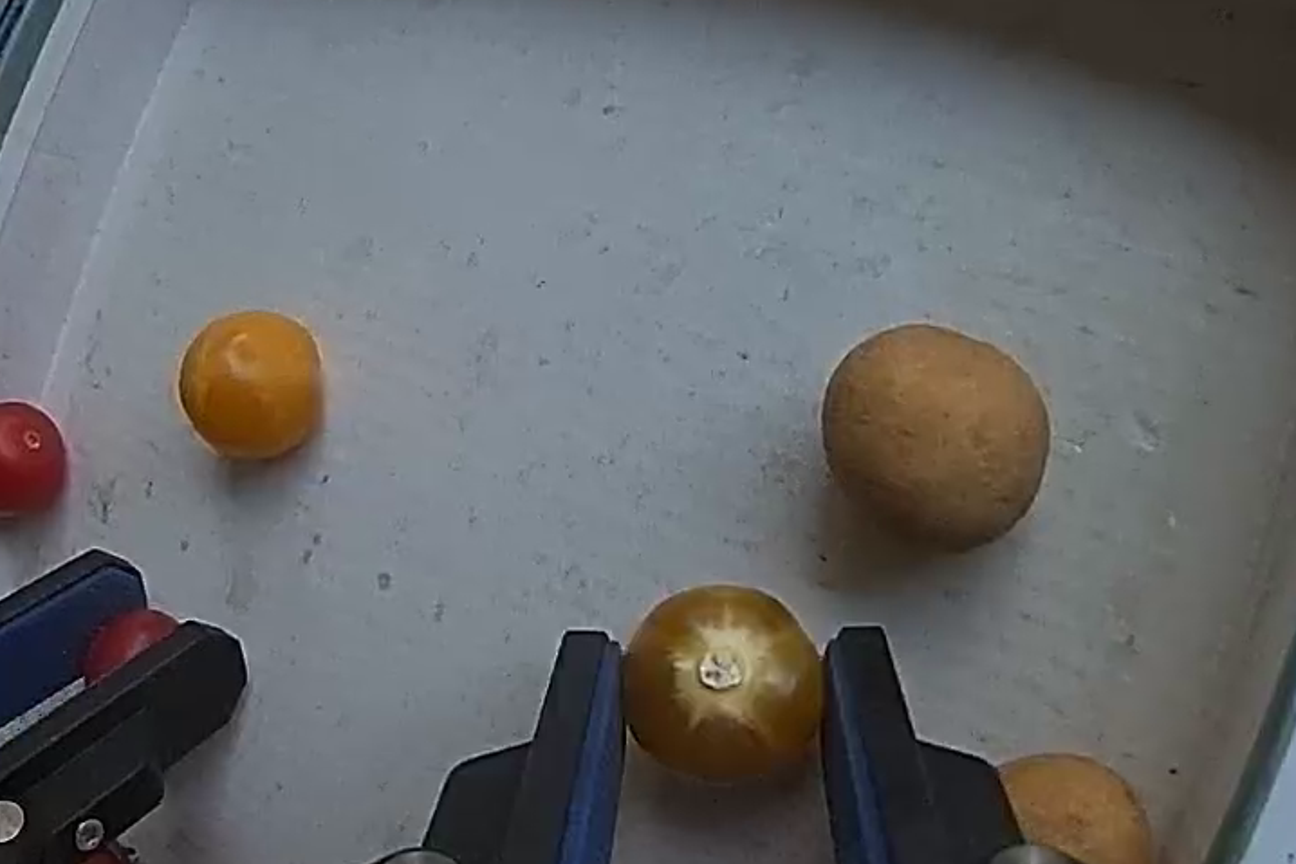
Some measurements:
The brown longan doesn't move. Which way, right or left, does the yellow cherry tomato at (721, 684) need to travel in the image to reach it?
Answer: right
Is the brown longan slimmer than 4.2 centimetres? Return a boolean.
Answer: true
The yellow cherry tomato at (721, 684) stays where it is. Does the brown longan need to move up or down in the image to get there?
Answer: down
